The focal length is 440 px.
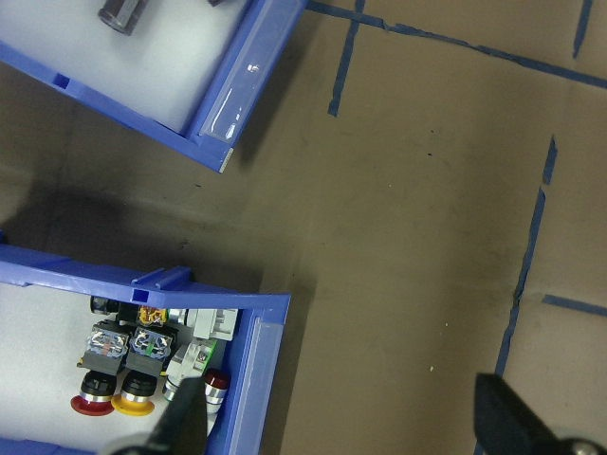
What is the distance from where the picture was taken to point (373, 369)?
45.9 centimetres

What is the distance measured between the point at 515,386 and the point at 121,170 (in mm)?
467

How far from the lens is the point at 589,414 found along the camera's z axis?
18.63 inches

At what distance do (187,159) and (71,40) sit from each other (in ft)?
0.454

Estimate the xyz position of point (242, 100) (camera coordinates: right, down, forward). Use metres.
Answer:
(-0.052, -0.102, 0.351)

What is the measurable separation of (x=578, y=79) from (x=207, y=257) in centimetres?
42.5

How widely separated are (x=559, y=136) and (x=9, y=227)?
567 mm

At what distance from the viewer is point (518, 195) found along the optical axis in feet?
1.501

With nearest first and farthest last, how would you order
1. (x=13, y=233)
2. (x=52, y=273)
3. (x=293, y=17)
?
1. (x=52, y=273)
2. (x=293, y=17)
3. (x=13, y=233)

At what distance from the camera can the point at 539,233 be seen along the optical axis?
1.511 feet

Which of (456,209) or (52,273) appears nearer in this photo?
(52,273)

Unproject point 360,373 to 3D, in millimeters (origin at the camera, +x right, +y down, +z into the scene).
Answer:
(56, 154, 459)

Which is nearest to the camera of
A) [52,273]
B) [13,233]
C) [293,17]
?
[52,273]

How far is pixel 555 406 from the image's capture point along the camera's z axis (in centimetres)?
47.1

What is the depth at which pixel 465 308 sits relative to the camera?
18.14 inches

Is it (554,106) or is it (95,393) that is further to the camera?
(554,106)

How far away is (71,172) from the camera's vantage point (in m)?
0.434

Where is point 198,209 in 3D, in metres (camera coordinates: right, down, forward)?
(-0.110, -0.017, 0.442)

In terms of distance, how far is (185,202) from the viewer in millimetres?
441

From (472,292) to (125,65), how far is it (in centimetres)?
39.7

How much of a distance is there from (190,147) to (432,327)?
0.302 m

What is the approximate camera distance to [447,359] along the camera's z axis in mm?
463
